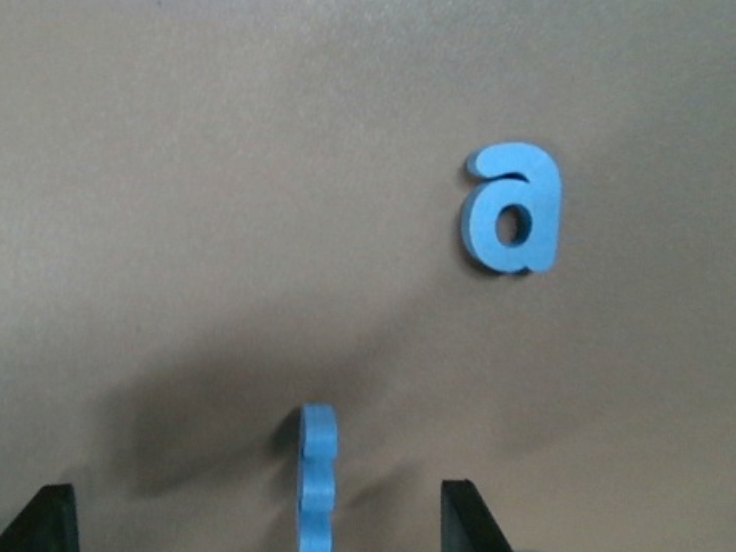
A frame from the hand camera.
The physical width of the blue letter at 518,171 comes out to 0.024 m.
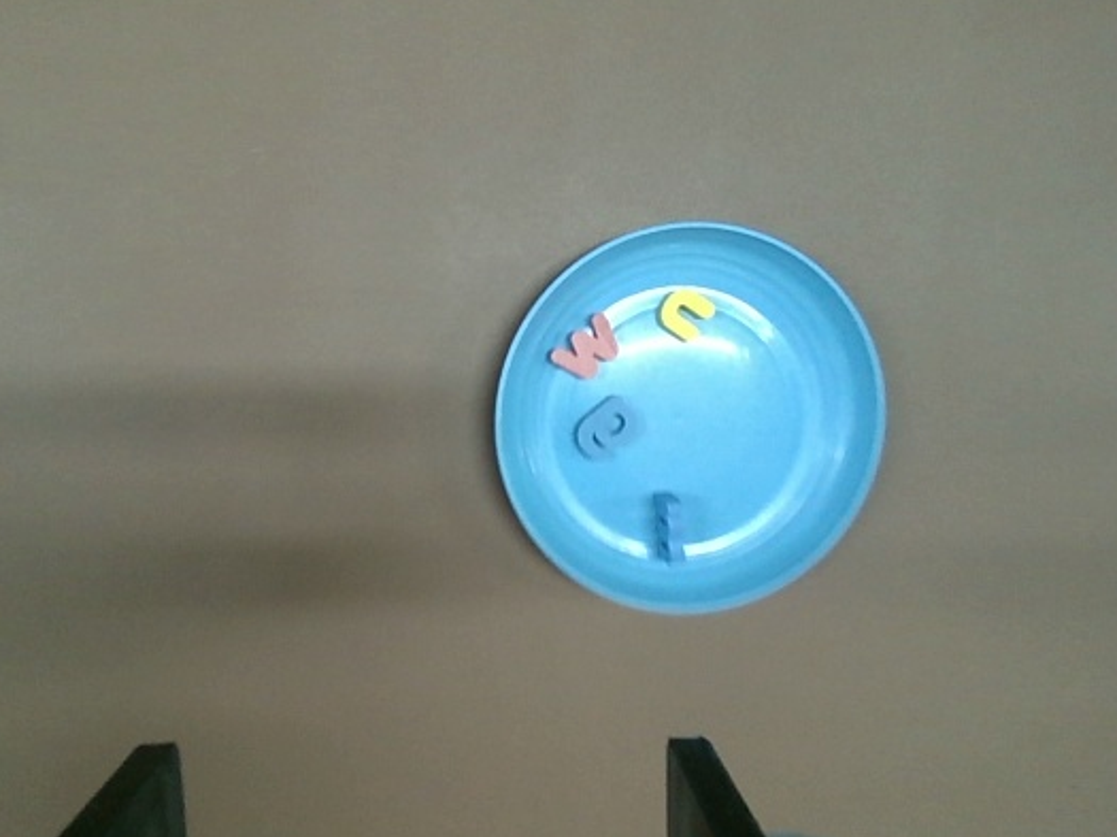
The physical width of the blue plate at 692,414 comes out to 0.196 m.
